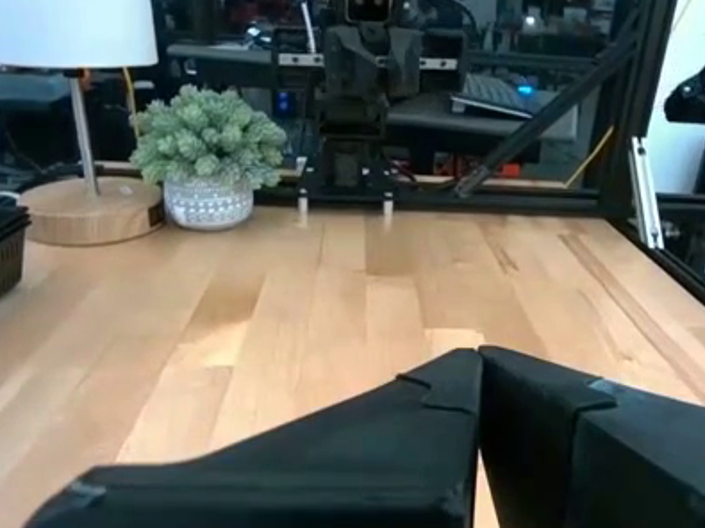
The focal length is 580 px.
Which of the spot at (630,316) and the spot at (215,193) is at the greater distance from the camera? The spot at (215,193)
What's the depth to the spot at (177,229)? 72.2 cm
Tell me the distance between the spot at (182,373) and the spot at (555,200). 58.9 cm
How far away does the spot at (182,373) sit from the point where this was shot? 43.3 cm
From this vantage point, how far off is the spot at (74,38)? 56.4 cm
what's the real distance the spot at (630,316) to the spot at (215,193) 46.1 cm
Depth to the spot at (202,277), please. 58.9 cm
